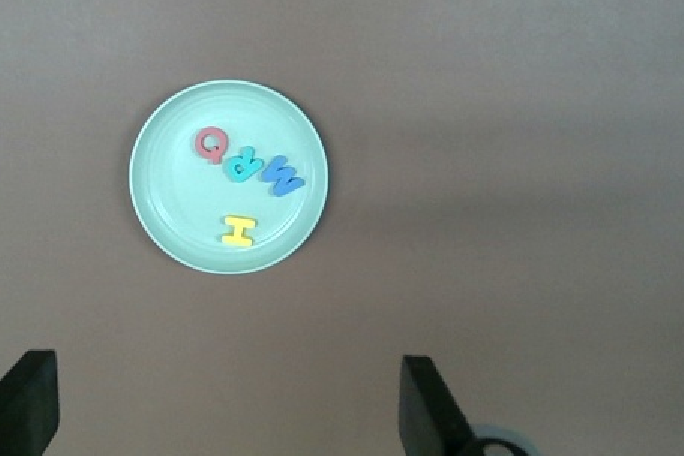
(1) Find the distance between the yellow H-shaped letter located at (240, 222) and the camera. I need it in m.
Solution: The yellow H-shaped letter located at (240, 222) sits about 0.61 meters away.
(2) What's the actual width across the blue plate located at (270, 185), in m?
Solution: About 0.20 meters across.
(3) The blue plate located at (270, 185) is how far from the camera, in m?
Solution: 0.61 meters.
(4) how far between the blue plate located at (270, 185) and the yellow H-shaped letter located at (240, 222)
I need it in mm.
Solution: It comes to 50 millimeters.
